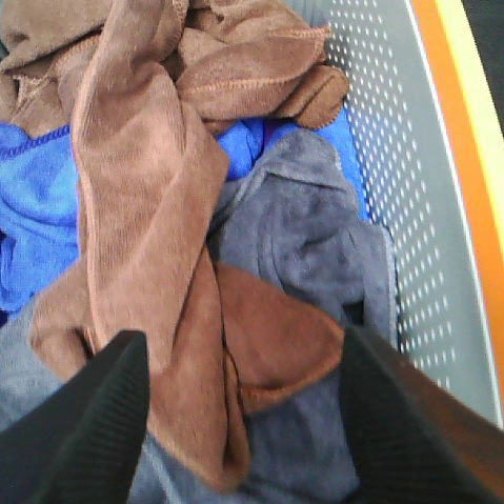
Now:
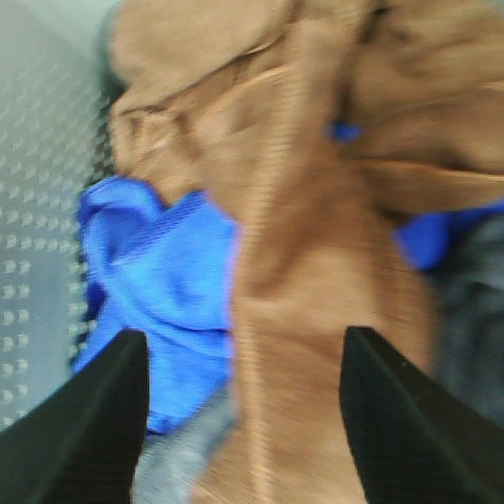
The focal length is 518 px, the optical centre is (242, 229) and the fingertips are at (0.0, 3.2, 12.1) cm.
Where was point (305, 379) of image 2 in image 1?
[127, 209]
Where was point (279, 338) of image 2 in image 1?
[108, 178]
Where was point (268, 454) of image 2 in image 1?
[98, 256]
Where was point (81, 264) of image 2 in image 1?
out of view
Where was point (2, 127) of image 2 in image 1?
out of view
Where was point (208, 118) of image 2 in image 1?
[69, 59]
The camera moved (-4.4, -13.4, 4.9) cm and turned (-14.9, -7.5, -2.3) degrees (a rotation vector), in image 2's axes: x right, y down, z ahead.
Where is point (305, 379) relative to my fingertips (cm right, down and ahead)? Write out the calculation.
Same point in image 1: (127, 209)
Lens distortion: small
Corrected for the turn = (127, 209) rotated by (14.9, 7.5, 2.3) degrees = (197, 68)
Shift in y = 68 - 379 = -311 px
Pixels from centre = 68 - 229 = -161 px
Depth = (focal length · move down - pixels from centre · move ahead) / shift = (518 · (-13.4) - (-161) · 4.9) / (-311) = (-6941.2 - (-788.9)) / (-311) = -6152.3 / (-311) = 19.8 cm
Right of the camera = (x - centre x) · depth / focal length = (305 - 242) · 19.8 / 518 = 2.4 cm
Down from the camera = (y - centre y) · depth / focal length = (379 - 229) · 19.8 / 518 = 5.7 cm
Offset = (right, down, depth) - fingertips = (2.4, 5.7, 19.8) - (0.0, 3.2, 12.1) = (2.4, 2.5, 7.7) cm
Is that point where the fingertips would close? no
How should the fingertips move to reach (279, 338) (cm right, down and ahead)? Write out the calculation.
Same point in image 1: (108, 178)
Lens distortion: small
Corrected for the turn = (108, 178) rotated by (14.9, 7.5, 2.3) degrees = (178, 34)
Shift in y = 34 - 338 = -304 px
Pixels from centre = 34 - 229 = -195 px
Depth = (focal length · move down - pixels from centre · move ahead) / shift = (518 · (-13.4) - (-195) · 4.9) / (-304) = (-6941.2 - (-955.5)) / (-304) = -5985.7 / (-304) = 19.7 cm
Right of the camera = (x - centre x) · depth / focal length = (279 - 242) · 19.7 / 518 = 1.4 cm
Down from the camera = (y - centre y) · depth / focal length = (338 - 229) · 19.7 / 518 = 4.1 cm
Offset = (right, down, depth) - fingertips = (1.4, 4.1, 19.7) - (0.0, 3.2, 12.1) = (1.4, 0.9, 7.6) cm
Is that point where the fingertips would close? no
